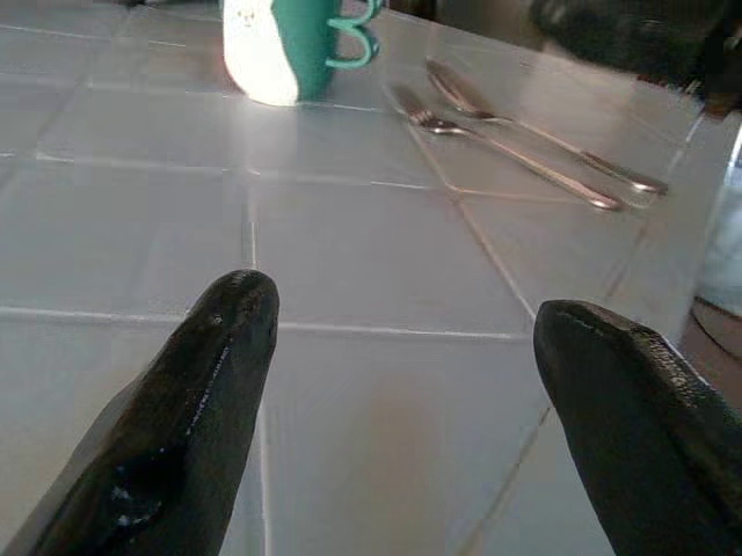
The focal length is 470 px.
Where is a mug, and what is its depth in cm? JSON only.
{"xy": [282, 60], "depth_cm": 29.5}
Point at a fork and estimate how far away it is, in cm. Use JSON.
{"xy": [421, 116], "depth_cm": 33.0}
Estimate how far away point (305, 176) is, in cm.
25.0
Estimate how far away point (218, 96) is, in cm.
32.1
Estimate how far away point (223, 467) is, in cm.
7.1
